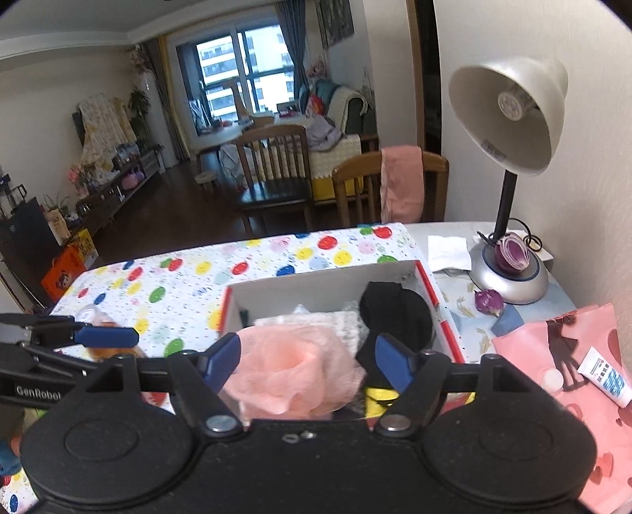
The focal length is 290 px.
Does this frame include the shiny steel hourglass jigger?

no

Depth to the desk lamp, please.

approximately 23.6 centimetres

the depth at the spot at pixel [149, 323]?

approximately 52.1 centimetres

